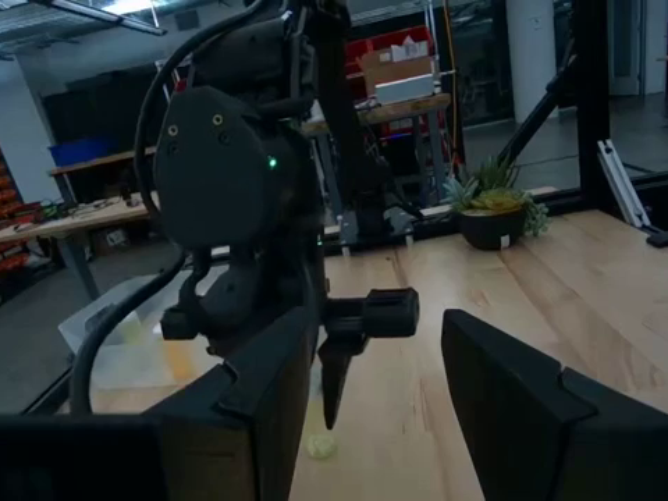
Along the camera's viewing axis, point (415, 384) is 0.40m out.
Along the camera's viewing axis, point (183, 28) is 4.76m out.
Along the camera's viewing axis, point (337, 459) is 0.33m out.
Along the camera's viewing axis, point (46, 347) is 2.97m out.
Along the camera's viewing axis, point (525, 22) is 4.29m out.
